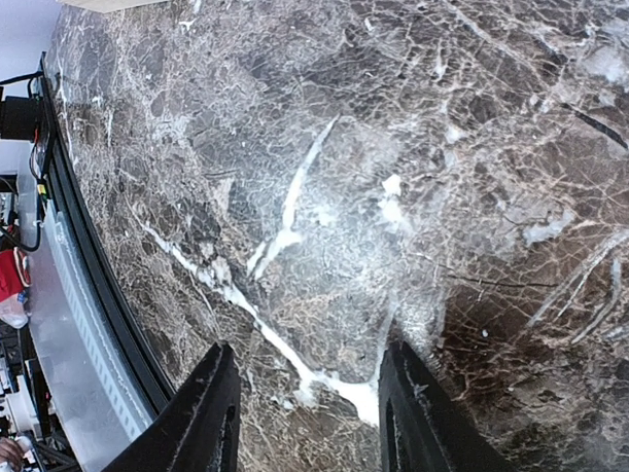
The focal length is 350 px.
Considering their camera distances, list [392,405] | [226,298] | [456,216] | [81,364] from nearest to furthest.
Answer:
[392,405]
[456,216]
[226,298]
[81,364]

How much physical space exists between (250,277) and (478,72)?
0.114 metres

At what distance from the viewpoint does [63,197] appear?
0.314m

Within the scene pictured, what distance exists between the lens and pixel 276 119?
132 mm

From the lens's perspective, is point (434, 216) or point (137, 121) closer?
point (434, 216)

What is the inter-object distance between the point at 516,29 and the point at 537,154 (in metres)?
0.038

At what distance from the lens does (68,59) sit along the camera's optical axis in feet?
1.062

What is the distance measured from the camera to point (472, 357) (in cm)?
9.4

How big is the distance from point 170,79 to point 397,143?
14.4 centimetres

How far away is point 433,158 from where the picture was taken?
0.322 ft

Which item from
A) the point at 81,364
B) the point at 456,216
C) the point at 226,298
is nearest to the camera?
the point at 456,216

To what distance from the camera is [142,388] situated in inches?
8.76

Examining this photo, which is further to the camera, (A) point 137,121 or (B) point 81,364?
(B) point 81,364

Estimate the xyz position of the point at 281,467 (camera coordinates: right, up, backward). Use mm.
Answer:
(-15, -110, -143)

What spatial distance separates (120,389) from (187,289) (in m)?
0.149

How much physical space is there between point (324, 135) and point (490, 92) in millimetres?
57

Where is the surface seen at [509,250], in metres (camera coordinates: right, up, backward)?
(0.053, -0.004, -0.087)

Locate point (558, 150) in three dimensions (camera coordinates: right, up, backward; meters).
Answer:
(0.065, 0.023, -0.077)

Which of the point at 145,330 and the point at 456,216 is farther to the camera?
the point at 145,330

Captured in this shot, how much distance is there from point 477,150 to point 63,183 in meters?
0.389

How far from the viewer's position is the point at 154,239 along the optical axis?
0.190 metres

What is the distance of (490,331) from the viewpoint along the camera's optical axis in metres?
0.090

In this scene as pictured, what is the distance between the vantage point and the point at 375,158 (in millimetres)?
109
